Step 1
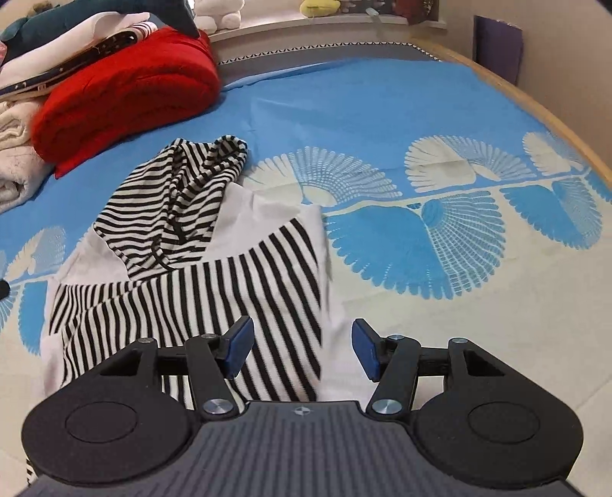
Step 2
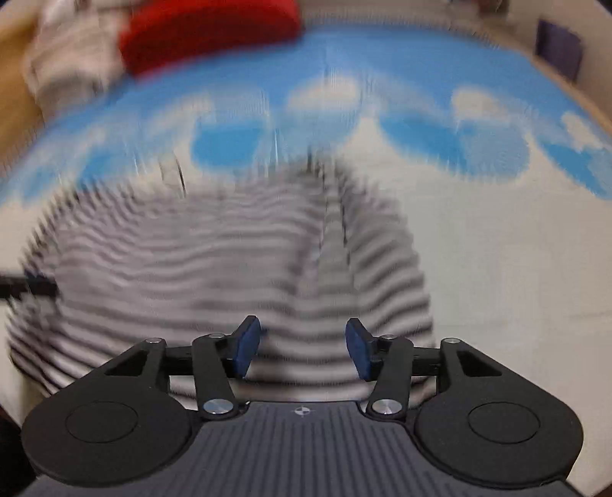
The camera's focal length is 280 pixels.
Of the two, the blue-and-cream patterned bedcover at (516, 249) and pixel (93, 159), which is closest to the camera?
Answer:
blue-and-cream patterned bedcover at (516, 249)
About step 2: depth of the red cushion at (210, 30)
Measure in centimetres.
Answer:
58.5
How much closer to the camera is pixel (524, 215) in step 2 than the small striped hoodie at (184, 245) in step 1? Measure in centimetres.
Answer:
10.2
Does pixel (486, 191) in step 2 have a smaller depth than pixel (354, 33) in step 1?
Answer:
Yes
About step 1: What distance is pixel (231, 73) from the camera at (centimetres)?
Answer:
80.1
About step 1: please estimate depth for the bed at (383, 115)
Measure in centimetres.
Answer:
51.4
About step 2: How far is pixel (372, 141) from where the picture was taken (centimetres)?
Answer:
35.6
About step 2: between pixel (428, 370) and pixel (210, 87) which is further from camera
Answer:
pixel (210, 87)
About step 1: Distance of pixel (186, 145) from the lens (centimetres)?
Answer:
47.2
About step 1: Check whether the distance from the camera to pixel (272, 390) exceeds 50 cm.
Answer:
No
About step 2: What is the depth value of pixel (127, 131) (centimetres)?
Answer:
49.7
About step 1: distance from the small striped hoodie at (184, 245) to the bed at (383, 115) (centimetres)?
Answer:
44.8
